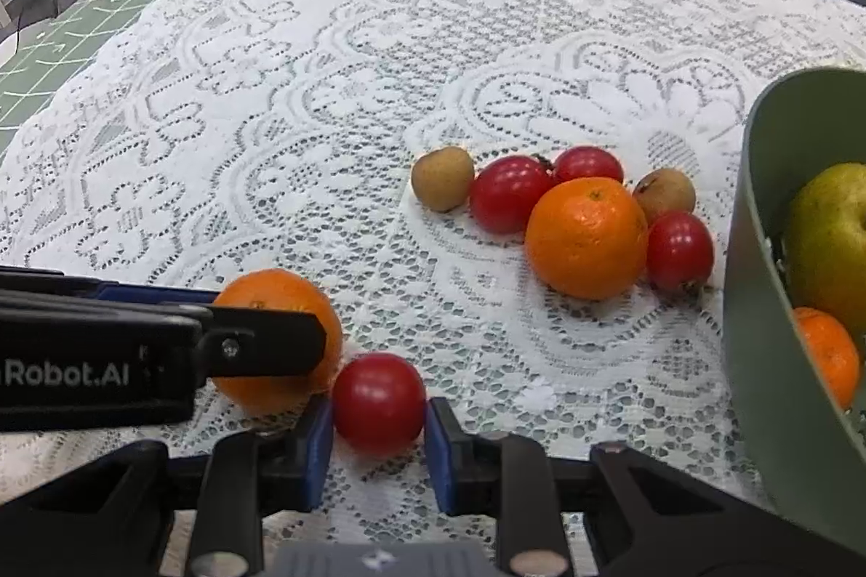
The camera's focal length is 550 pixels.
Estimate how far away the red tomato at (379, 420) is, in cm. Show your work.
Real span ≈ 2.9 cm
Edge pixels: (379, 352), (379, 458)
Span in the image = 458 − 352 = 106 px
Distance = focal length × real span ÷ span in the image = 550 × 2.9 ÷ 106 = 15.0 cm
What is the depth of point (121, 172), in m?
0.293
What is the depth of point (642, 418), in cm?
16.6
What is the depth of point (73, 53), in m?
0.432
